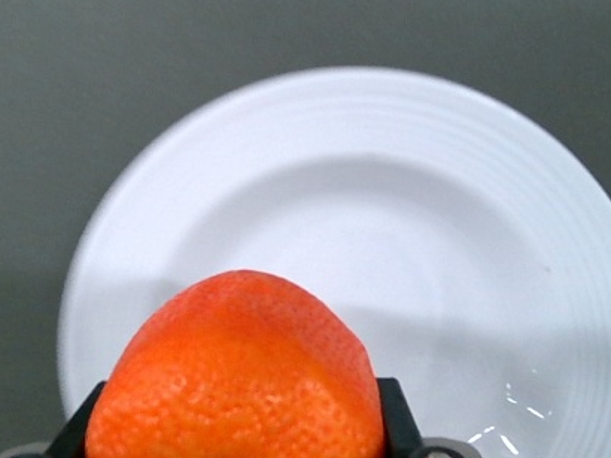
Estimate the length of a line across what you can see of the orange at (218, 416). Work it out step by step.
Physical size ≈ 6.3 cm
Edge pixels: (91, 416), (382, 416)
Size in pixels = 382 - 91 = 291 px
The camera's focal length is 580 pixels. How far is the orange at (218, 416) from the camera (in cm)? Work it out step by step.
Depth = focal length × physical size / size in pixels = 580 × 6.3 / 291 = 12.6 cm
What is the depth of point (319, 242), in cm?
23.6
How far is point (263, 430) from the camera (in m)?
0.12
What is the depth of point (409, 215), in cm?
22.9
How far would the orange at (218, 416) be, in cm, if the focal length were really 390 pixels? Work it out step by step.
Depth = focal length × physical size / size in pixels = 390 × 6.3 / 291 = 8.4 cm
